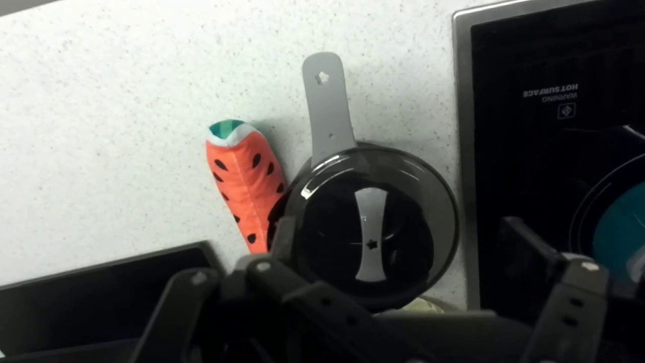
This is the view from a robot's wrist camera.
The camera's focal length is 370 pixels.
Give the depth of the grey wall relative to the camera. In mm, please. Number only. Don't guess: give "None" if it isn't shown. None
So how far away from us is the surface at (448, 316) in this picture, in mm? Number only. 95
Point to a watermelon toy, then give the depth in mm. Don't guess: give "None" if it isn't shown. (247, 186), 263 millimetres
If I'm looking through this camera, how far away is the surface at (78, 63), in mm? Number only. 298
